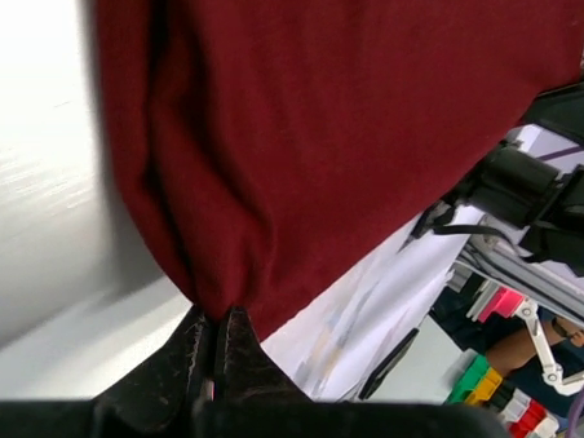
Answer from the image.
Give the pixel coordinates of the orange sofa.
I don't see the orange sofa anywhere in the frame.
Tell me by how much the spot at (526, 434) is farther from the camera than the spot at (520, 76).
Approximately 219.7 cm.
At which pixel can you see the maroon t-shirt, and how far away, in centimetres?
(352, 113), 18.5 cm
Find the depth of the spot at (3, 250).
The spot at (3, 250) sits about 10.8 cm away.
